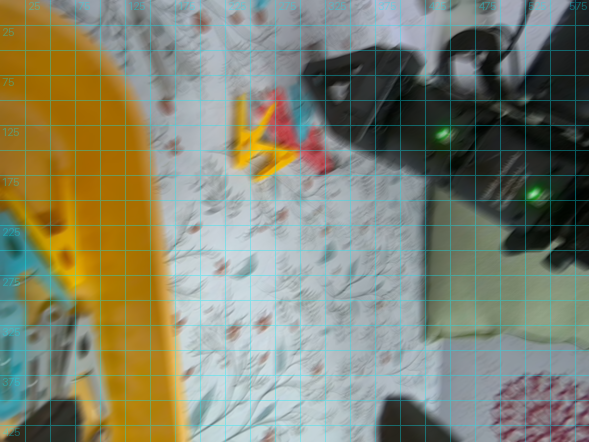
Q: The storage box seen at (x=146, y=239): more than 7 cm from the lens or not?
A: Yes.
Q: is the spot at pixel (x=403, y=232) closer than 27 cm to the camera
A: No.
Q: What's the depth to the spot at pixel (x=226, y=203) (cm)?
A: 26.6 cm.
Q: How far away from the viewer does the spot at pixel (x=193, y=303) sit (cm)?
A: 23.6 cm.
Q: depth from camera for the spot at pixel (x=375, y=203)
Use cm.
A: 49.3 cm.
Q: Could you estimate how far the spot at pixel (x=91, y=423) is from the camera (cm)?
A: 16.9 cm.
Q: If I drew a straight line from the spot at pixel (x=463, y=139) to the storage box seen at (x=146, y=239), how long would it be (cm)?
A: 19.7 cm.
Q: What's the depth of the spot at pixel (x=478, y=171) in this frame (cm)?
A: 22.4 cm.
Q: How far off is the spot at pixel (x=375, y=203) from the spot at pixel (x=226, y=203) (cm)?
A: 28.0 cm.
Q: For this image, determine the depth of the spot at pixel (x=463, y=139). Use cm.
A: 22.9 cm.
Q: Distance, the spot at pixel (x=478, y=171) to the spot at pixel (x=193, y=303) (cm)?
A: 20.1 cm.
